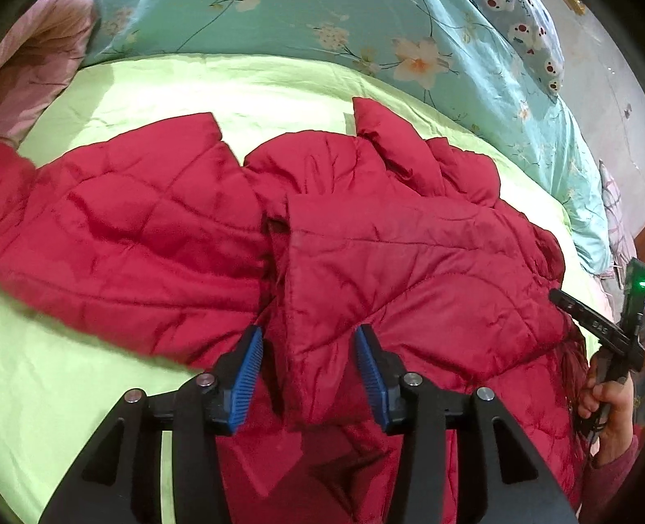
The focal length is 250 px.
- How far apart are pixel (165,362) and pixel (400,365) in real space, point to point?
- 12.3 centimeters
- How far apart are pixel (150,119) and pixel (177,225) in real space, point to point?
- 20.0 centimeters
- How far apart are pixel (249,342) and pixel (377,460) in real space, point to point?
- 9.3 centimeters
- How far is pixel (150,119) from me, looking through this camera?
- 20.4 centimeters
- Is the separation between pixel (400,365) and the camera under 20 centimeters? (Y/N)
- Y
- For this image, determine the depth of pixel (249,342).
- 9.7 centimeters
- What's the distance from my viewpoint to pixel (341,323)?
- 11.7 centimeters
